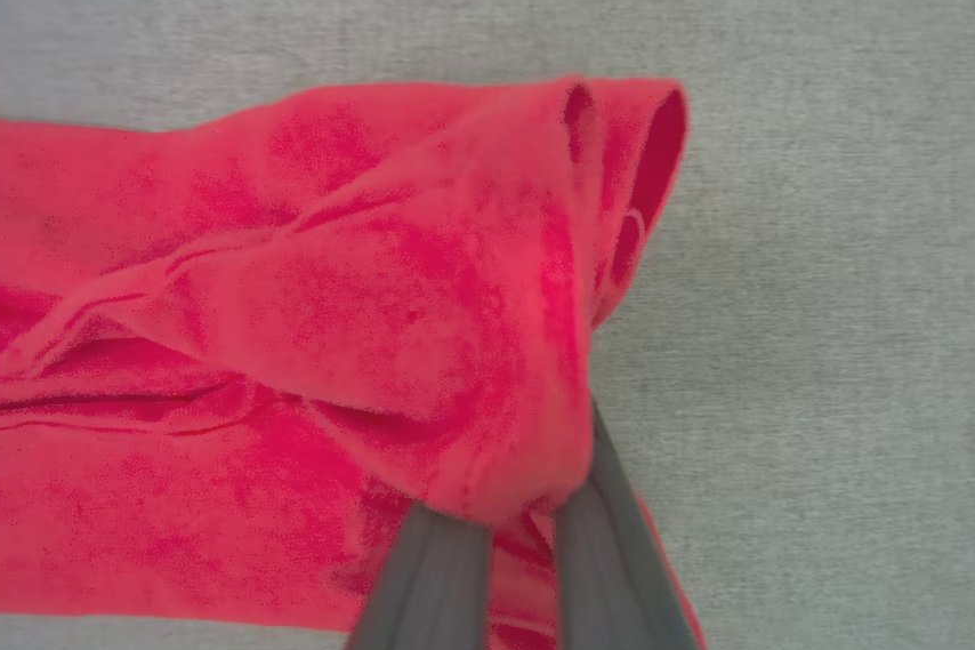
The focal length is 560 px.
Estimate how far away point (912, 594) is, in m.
0.159
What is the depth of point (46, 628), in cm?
17.0
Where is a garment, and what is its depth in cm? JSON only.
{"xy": [177, 344], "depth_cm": 13.8}
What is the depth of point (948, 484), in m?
0.160
